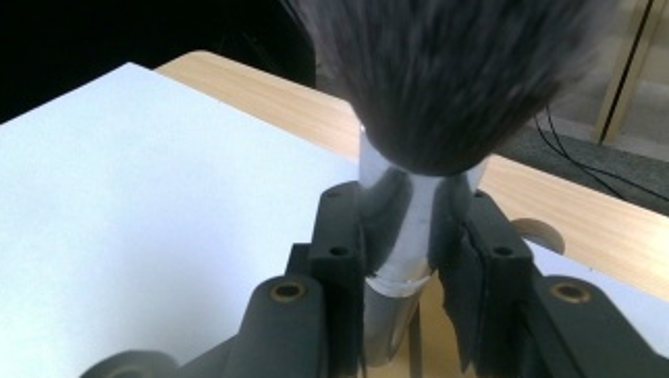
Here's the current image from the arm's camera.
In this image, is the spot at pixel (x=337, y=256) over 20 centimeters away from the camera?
No.
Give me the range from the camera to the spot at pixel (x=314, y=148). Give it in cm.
Close to 43.2 centimeters.
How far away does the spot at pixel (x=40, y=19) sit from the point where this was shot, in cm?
Around 87.5 centimeters.
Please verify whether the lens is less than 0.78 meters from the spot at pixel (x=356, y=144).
Yes.
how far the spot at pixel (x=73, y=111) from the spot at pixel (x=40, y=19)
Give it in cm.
Best guess: 48.1 centimeters.
